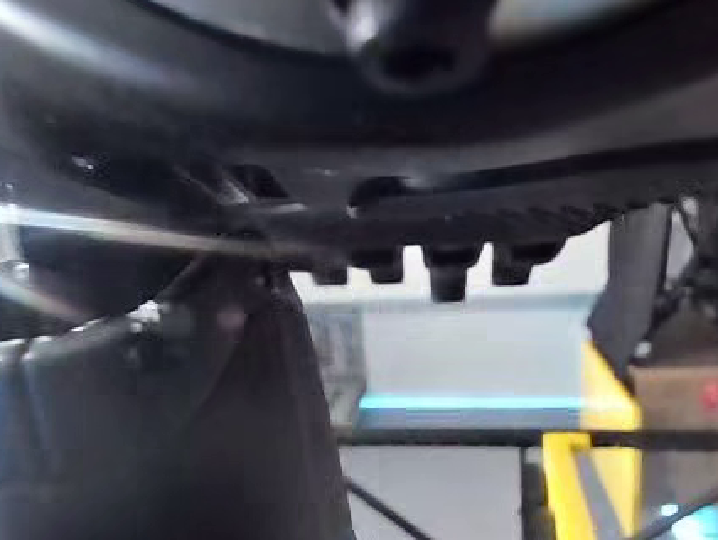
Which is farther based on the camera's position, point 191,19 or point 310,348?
point 310,348

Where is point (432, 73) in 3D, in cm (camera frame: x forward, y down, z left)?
(5.3, -1.9, -0.7)

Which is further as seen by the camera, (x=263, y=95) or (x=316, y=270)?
(x=316, y=270)

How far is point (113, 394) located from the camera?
0.059m

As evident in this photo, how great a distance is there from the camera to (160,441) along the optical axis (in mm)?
61

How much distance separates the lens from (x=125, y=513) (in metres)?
0.062

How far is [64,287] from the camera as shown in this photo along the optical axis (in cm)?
6.8

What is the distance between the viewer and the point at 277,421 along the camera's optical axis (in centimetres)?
6.8

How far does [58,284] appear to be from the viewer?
6.8 cm

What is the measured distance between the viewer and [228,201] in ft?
0.234

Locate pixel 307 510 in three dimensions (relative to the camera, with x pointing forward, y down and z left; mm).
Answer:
(68, 33, 7)

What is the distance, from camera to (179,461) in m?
0.062

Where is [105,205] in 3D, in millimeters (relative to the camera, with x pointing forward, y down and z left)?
(66, -8, 32)

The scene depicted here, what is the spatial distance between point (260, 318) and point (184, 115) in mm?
29

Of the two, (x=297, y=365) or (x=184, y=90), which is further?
(x=297, y=365)

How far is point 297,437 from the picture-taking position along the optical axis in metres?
0.069

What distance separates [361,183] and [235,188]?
0.017 m

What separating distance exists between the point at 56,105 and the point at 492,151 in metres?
0.047

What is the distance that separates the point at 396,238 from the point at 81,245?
4.3 centimetres

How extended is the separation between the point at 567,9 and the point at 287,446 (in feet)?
0.193
